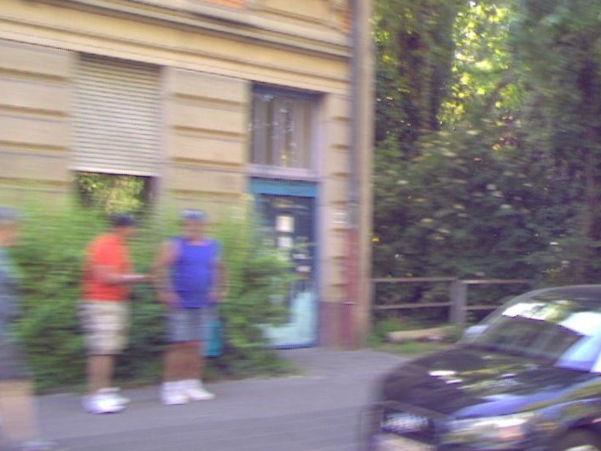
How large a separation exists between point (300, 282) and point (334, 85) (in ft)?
8.96

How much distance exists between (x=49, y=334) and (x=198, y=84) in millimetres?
3849

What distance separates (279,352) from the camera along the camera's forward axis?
1141 centimetres

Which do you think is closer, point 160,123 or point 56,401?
point 56,401

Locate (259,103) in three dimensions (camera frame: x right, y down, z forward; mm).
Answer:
(-528, -1578, 11844)

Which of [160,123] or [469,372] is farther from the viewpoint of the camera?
[160,123]

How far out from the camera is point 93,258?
7.90 meters

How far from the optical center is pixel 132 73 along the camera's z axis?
35.9 feet

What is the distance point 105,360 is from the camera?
7851 millimetres

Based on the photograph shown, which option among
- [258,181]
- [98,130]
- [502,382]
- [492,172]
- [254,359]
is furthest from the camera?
[492,172]

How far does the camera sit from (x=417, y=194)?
663 inches

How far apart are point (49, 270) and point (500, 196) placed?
8.69 metres

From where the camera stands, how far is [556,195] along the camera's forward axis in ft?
49.1

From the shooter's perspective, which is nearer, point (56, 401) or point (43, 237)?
point (56, 401)

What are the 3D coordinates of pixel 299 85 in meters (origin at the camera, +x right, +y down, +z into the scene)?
(0.02, -1.87, 12.10)

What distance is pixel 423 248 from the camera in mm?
15755

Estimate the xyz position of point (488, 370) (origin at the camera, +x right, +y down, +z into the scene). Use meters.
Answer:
(1.25, 0.92, 5.48)

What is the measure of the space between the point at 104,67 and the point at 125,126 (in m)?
0.71

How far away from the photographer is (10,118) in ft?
32.7

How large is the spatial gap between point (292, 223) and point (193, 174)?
5.52 feet

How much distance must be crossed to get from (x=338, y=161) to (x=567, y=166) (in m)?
4.74

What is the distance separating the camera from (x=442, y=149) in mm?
14855

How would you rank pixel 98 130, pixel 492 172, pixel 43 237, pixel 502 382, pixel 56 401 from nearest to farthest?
pixel 502 382, pixel 56 401, pixel 43 237, pixel 98 130, pixel 492 172
